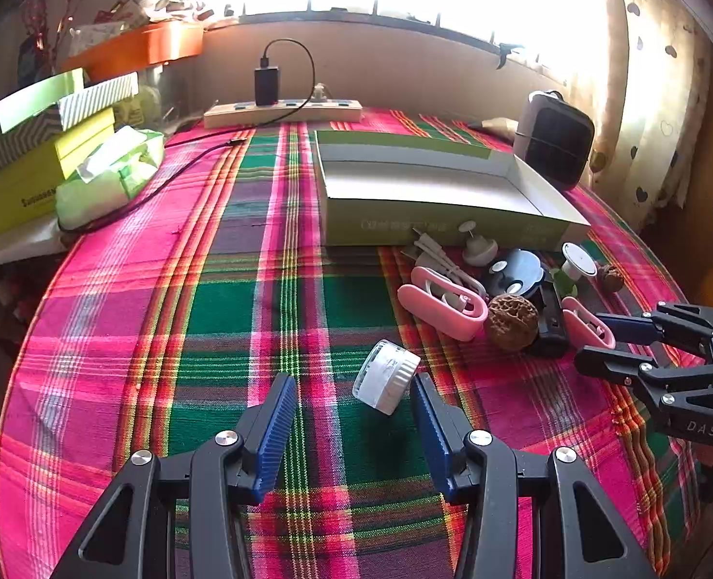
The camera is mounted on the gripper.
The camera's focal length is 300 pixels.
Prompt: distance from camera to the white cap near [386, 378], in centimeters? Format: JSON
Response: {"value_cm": 10.5}

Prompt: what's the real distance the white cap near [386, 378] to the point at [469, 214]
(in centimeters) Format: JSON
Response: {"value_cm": 13.1}

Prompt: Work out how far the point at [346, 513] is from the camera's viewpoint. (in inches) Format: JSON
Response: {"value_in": 3.5}

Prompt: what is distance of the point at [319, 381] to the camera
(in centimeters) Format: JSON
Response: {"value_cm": 12.8}

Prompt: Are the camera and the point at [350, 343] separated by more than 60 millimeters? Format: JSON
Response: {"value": true}

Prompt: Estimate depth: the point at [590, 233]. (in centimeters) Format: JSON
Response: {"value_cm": 27.7}

